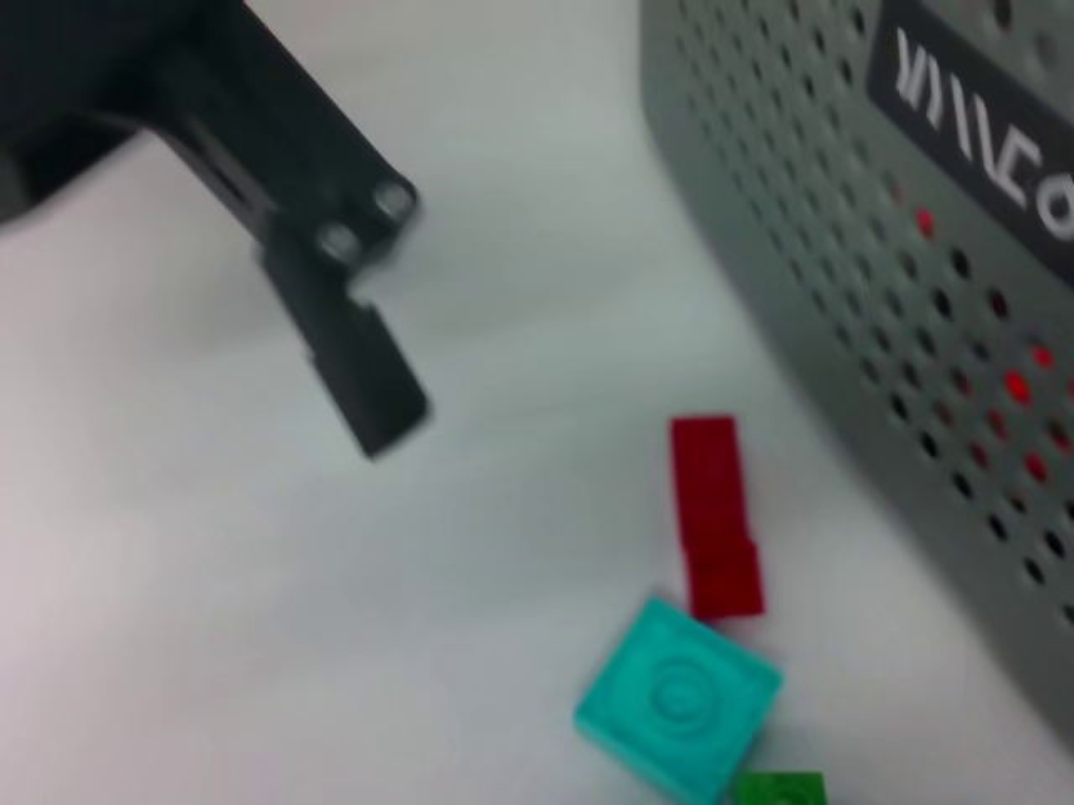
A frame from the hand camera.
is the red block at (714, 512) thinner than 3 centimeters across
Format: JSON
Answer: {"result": true}
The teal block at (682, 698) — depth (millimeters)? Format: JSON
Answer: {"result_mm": 208}
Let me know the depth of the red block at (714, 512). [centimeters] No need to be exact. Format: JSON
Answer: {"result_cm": 23}
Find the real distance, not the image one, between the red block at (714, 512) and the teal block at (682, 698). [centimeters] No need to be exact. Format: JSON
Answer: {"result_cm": 4}
